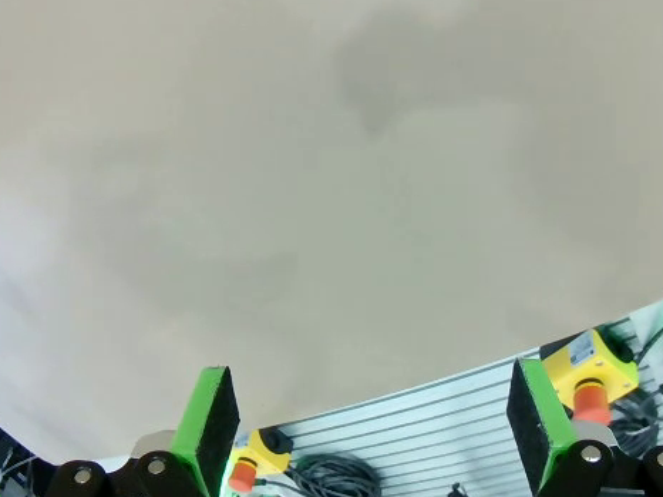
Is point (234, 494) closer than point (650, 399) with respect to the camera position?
No

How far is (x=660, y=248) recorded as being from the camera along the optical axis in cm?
26.2

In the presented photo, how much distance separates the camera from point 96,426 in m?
0.58

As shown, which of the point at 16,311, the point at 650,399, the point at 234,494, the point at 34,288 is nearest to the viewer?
the point at 34,288

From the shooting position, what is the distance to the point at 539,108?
231 millimetres

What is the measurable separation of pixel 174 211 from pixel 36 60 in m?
0.14

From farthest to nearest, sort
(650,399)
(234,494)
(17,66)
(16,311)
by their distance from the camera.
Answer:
(234,494) → (650,399) → (16,311) → (17,66)

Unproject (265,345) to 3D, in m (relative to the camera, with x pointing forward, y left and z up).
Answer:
(0.388, 0.050, -0.073)

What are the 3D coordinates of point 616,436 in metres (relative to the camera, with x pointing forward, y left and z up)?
(0.553, -0.352, -0.240)

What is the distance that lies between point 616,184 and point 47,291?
0.45 metres

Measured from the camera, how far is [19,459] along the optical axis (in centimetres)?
269.4

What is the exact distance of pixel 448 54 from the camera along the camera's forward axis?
226mm

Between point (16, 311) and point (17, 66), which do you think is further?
point (16, 311)

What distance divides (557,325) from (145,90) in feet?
0.95

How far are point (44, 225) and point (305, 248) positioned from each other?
0.21 m

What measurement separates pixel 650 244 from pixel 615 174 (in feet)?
0.18

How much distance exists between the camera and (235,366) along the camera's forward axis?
1.362 feet

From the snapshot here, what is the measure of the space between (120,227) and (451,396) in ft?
1.44

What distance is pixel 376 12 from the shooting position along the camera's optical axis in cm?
22.1

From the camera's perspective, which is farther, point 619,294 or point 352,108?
point 619,294

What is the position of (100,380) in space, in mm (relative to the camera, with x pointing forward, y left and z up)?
(496, 243, -139)

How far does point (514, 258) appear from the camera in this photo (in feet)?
0.95

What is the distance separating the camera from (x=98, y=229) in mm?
351
